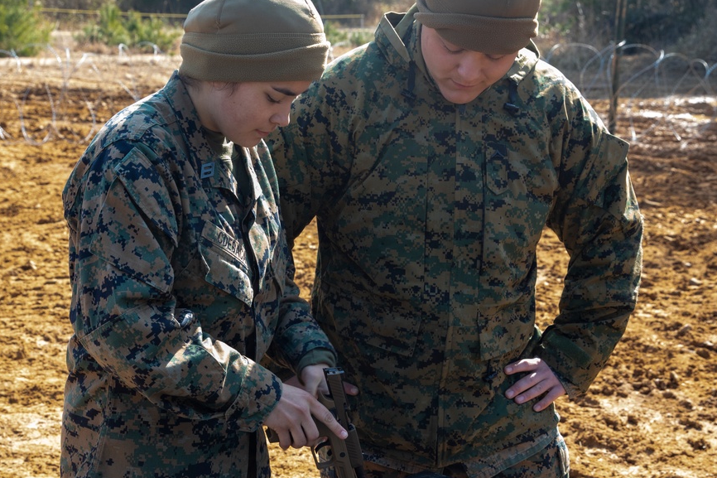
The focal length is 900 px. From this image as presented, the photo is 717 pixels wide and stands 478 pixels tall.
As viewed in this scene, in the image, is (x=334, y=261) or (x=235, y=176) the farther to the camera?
(x=334, y=261)

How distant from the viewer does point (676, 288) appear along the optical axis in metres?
6.23

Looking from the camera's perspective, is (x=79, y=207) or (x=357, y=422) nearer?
(x=79, y=207)

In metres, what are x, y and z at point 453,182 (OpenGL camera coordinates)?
(0.24, 0.14, -2.30)

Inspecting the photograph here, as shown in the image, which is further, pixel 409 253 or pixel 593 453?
pixel 593 453

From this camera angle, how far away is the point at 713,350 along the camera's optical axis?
5.24 m

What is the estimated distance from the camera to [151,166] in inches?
68.4

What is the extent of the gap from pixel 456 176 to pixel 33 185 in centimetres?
695

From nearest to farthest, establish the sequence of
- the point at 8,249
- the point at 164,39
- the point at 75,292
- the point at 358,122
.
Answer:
1. the point at 75,292
2. the point at 358,122
3. the point at 8,249
4. the point at 164,39

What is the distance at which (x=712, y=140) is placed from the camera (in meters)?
11.0

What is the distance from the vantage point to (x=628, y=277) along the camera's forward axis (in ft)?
8.08

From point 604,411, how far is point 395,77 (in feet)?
9.37

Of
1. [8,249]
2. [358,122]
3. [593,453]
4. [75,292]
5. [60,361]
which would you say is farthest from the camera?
[8,249]

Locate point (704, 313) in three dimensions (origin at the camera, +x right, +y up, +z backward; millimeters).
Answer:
(2196, -472, -5759)

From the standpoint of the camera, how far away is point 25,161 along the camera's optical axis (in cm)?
923

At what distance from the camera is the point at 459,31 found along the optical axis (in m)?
2.10

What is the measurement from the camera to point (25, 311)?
574 centimetres

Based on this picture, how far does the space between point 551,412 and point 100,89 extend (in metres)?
12.4

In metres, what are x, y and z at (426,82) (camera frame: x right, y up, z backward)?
(0.17, 0.40, -2.29)

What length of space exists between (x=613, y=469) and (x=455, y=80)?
2.51 meters

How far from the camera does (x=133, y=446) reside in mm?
1904

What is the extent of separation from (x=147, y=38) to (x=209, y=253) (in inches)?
700

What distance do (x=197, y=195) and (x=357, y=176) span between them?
59cm
